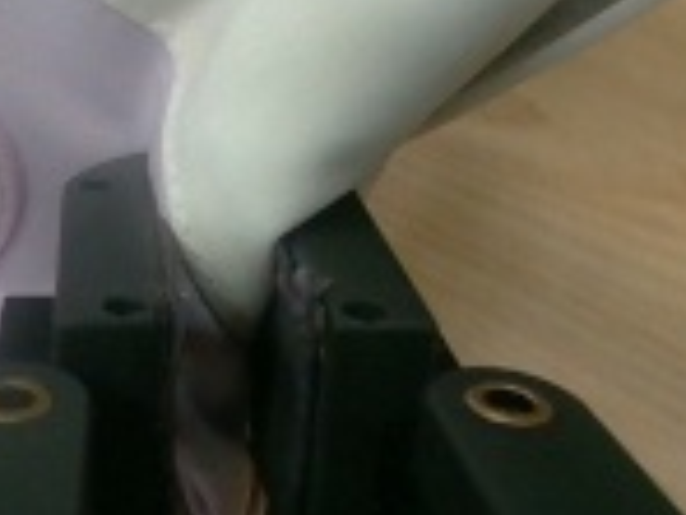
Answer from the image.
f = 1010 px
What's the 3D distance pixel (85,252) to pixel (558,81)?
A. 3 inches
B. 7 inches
B
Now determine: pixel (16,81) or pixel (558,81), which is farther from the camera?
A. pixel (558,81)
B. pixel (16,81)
A
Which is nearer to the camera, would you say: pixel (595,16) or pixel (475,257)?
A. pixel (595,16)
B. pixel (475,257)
A
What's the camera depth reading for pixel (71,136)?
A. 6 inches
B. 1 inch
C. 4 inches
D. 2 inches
C
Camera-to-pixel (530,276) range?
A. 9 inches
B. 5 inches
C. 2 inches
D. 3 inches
A
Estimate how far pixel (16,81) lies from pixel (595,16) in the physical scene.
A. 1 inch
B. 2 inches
B
